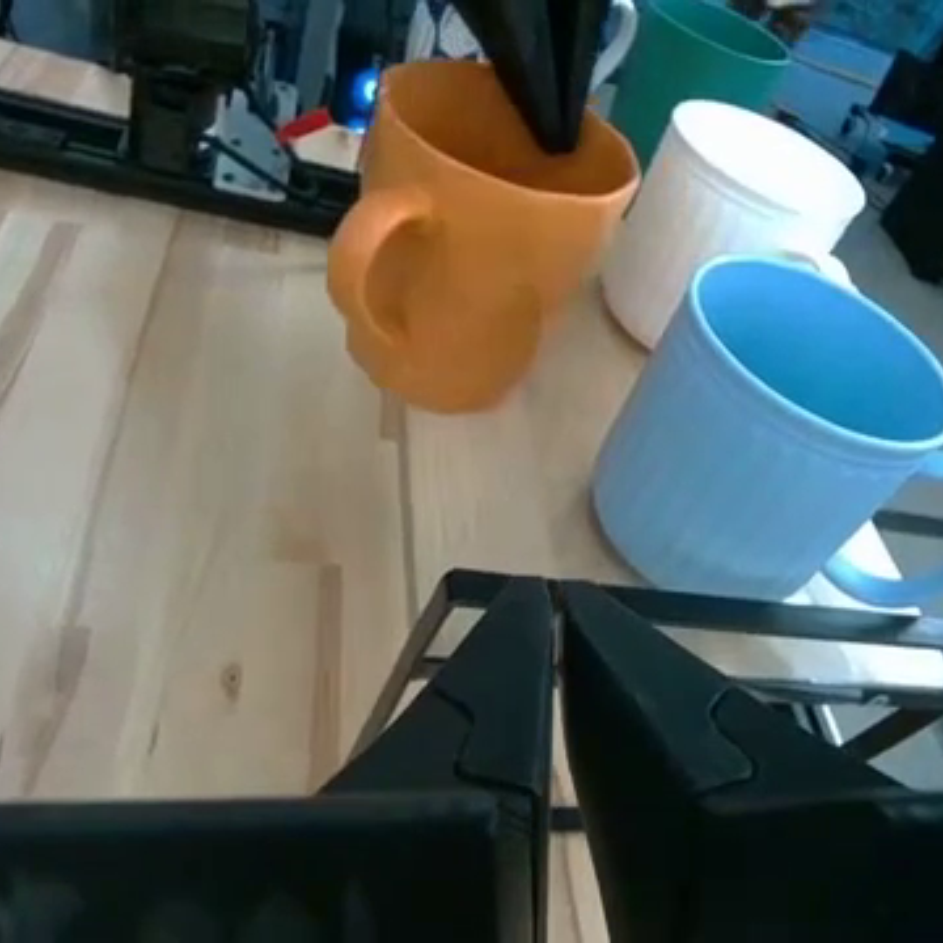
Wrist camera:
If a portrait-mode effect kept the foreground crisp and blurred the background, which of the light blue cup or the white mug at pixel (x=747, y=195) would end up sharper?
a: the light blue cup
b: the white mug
a
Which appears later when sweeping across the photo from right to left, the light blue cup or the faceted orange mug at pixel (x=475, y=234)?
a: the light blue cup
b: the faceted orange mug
b
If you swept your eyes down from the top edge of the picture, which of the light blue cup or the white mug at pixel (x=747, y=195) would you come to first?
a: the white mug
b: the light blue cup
a
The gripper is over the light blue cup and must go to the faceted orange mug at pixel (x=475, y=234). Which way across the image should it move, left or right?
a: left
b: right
a
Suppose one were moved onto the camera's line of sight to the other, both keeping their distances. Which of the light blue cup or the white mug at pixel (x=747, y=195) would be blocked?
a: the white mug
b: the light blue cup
a
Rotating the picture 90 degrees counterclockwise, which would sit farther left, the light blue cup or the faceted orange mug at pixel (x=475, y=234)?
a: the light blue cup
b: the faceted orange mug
b
